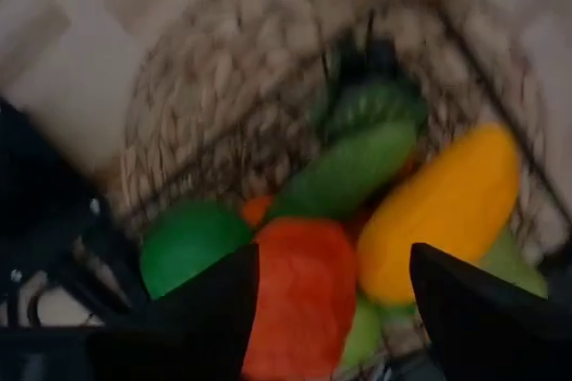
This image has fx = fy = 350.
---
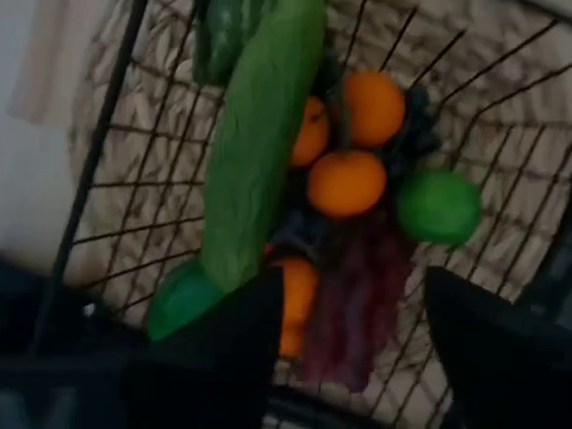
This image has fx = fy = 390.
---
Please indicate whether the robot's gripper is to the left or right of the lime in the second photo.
Left.
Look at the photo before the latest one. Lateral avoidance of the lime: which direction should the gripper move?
Right.
